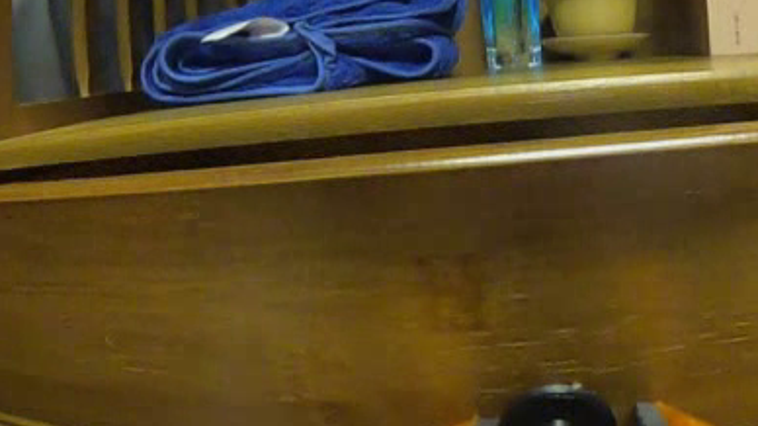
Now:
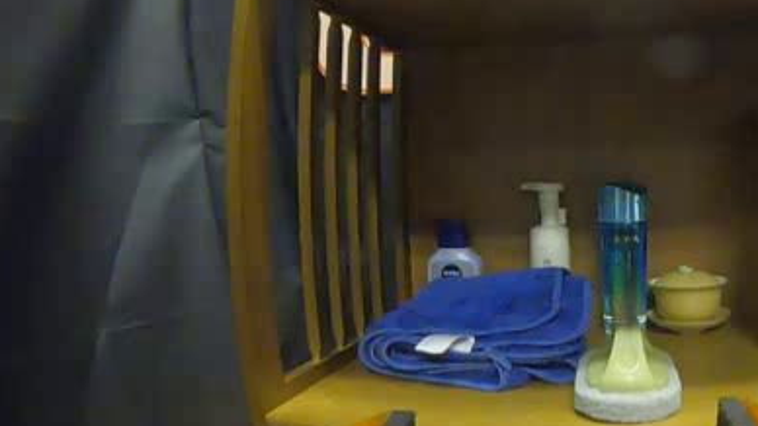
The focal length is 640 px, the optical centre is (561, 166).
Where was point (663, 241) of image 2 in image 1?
out of view
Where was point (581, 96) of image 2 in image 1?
out of view
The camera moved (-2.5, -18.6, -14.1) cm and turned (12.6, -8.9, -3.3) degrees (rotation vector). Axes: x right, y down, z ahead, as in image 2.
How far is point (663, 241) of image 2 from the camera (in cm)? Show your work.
In image 1: out of view, so can't triangulate
Depth by eye: about 73.9 cm
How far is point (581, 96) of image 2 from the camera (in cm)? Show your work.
In image 1: out of view, so can't triangulate
Depth by eye: about 76.6 cm
